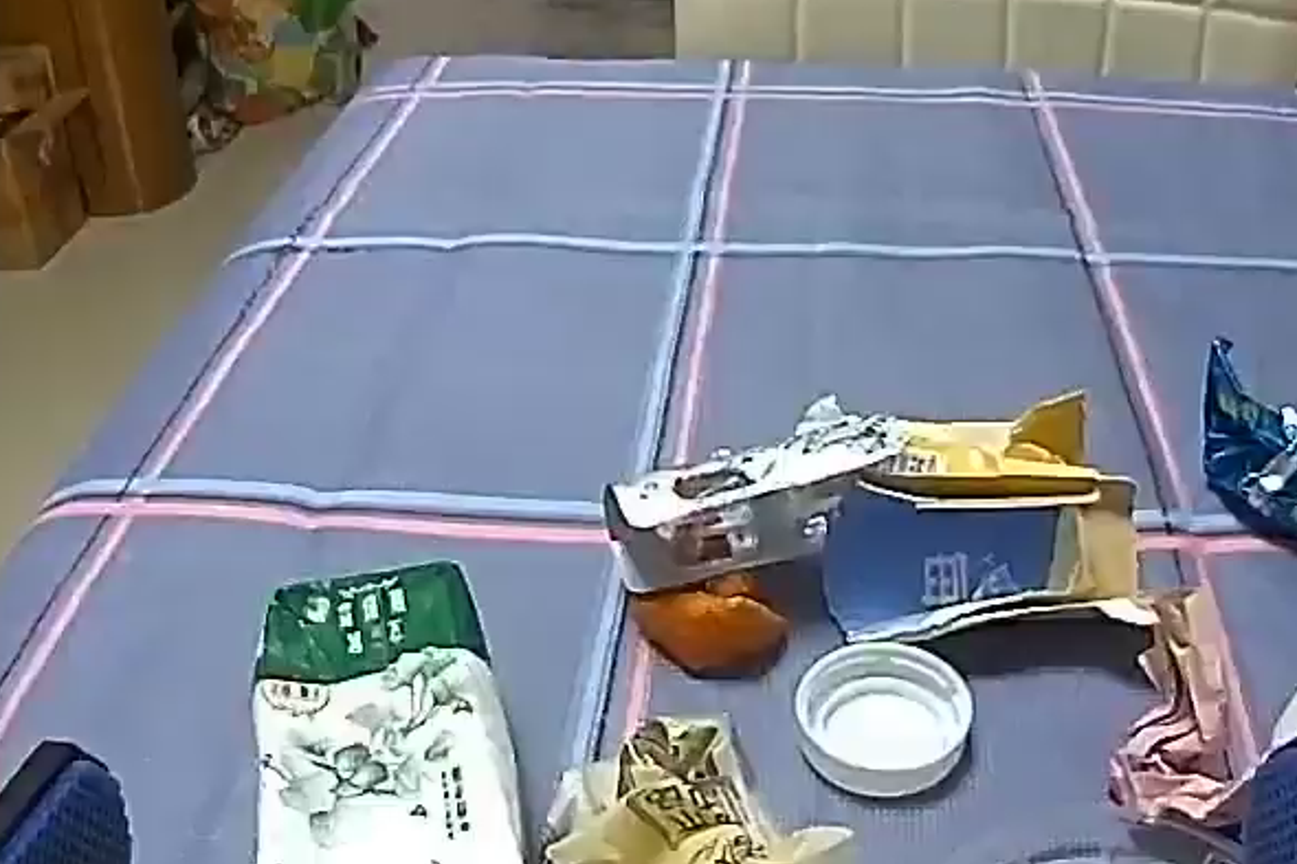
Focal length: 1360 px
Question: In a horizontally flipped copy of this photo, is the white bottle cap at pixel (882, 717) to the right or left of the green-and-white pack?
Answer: left

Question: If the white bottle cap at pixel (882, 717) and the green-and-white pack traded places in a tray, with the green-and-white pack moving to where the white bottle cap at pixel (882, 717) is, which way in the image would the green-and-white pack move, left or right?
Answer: right

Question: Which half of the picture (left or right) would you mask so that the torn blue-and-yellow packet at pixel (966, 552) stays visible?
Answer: left

